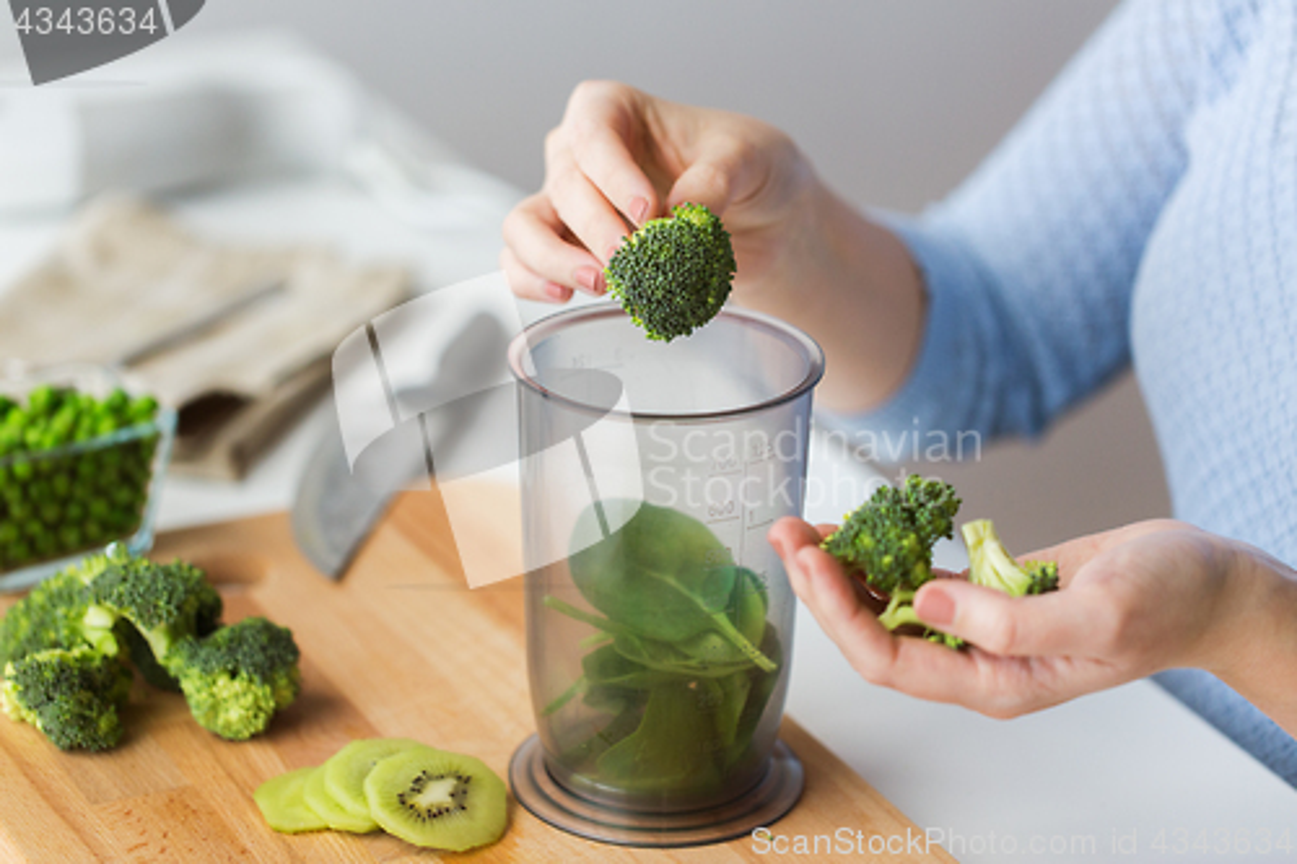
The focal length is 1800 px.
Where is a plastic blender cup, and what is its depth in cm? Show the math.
Position in the image: (657, 574)
Edge pixels: (652, 844), (662, 346)
Apparent span = √((662 − 652)² + (844 − 346)²) = 498 px
Actual span ≈ 14.8 cm
Depth = focal length × actual span ÷ apparent span = 1800 × 14.8 ÷ 498 = 53.5 cm
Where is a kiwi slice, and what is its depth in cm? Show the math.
Position in the image: (437, 800)
Edge pixels: (367, 784), (507, 813)
Apparent span = √((507 − 367)² + (813 − 784)²) = 143 px
Actual span ≈ 4.3 cm
Depth = focal length × actual span ÷ apparent span = 1800 × 4.3 ÷ 143 = 54.1 cm
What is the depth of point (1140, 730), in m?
0.62
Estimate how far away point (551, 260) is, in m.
0.57
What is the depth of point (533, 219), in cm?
58.6
